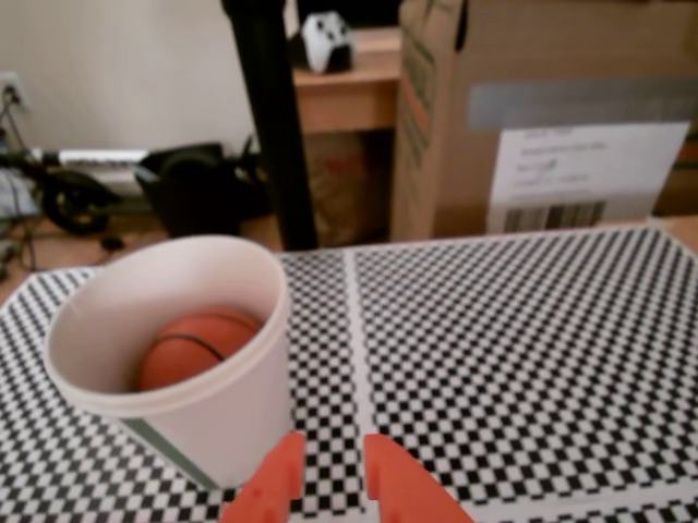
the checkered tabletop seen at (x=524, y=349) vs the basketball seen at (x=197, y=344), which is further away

the checkered tabletop

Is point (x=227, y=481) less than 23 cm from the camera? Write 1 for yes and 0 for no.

1

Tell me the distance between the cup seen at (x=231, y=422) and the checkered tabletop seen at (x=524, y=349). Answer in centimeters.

approximately 19 cm

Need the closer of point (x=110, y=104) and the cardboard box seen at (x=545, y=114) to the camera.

the cardboard box seen at (x=545, y=114)

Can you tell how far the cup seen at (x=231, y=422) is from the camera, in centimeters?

approximately 14 cm

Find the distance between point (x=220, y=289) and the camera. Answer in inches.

approximately 8 in

